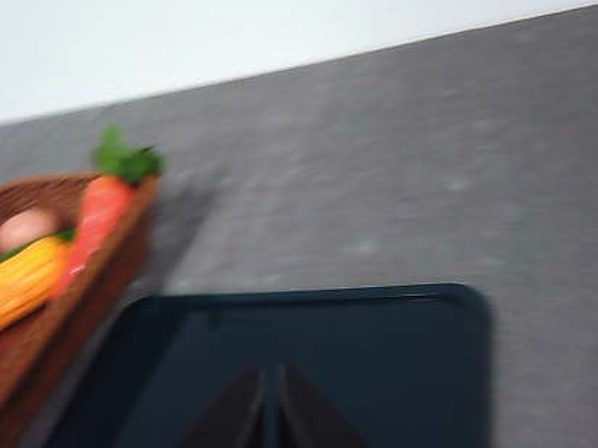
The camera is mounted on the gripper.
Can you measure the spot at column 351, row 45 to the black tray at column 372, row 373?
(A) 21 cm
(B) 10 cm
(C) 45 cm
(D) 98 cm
C
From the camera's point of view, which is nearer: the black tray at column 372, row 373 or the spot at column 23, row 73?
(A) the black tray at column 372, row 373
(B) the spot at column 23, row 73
A
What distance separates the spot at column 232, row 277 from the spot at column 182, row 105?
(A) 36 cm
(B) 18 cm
A
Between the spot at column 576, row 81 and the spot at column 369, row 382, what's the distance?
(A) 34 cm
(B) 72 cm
A
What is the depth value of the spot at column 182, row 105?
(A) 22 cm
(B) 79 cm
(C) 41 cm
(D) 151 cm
B
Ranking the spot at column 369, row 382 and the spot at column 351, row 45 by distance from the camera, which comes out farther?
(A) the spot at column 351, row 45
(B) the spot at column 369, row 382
A
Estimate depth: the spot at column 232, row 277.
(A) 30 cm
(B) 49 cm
B
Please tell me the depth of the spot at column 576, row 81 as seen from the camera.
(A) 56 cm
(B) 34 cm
A
